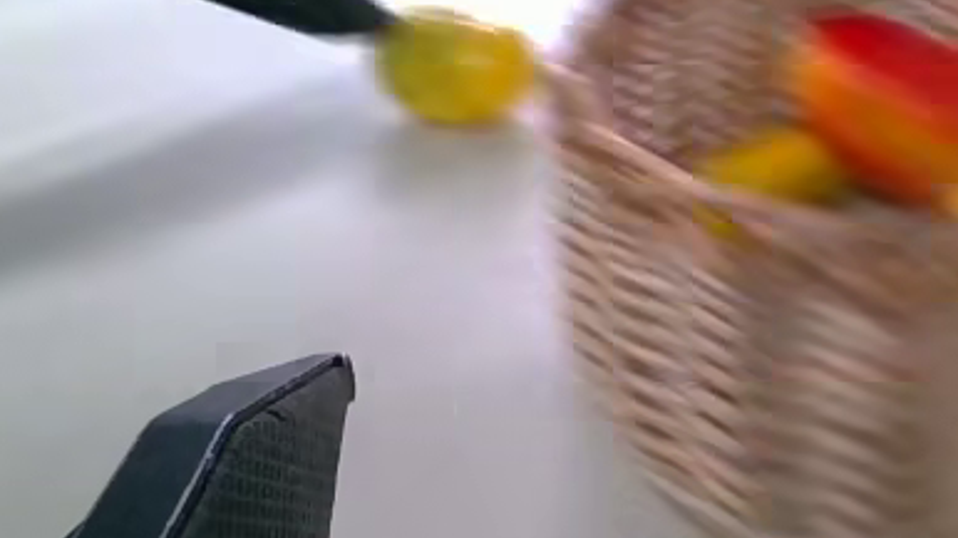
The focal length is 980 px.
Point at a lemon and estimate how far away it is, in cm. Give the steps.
Location: (460, 70)
Edges: (377, 47), (524, 92)
Span in the image = √((524 - 377)² + (92 - 47)²) = 154 px
True span ≈ 6.2 cm
Depth = focal length · true span / span in the image = 980 · 6.2 / 154 = 39.5 cm
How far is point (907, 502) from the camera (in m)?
0.205
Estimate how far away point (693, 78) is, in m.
0.323
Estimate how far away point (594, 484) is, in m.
0.250
